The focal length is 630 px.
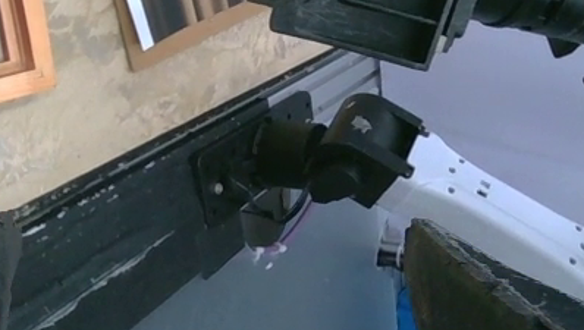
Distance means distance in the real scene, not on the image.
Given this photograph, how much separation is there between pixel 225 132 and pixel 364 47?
0.264 metres

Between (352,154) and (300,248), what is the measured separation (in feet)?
0.694

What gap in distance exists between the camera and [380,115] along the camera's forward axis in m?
0.539

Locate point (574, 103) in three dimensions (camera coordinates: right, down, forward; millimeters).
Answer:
(322, -72, 741)

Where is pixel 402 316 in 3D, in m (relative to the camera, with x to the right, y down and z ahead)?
(0.163, 0.225, 0.975)

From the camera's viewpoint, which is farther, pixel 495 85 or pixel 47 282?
pixel 495 85

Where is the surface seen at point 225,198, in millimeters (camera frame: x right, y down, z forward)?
(-61, 29, 562)

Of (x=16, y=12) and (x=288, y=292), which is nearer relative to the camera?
(x=16, y=12)

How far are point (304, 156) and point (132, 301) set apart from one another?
7.51 inches

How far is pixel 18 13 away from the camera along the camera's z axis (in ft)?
1.154

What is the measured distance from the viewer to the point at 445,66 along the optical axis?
2.626 feet

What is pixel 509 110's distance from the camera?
78.0cm

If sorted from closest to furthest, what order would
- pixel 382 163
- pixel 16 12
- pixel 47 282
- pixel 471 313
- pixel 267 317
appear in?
pixel 471 313, pixel 16 12, pixel 47 282, pixel 382 163, pixel 267 317

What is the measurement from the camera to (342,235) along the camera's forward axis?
79.4 centimetres

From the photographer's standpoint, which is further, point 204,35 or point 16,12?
point 204,35

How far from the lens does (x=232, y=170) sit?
565 millimetres

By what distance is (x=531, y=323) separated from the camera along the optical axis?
0.290 ft

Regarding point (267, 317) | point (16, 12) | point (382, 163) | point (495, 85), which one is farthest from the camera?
point (495, 85)

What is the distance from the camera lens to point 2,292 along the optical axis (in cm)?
13.2

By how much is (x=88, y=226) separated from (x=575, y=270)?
0.370 meters

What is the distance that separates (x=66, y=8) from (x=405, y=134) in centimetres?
29.2

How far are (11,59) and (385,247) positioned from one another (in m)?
0.644

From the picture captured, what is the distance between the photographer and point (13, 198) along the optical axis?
14.80 inches
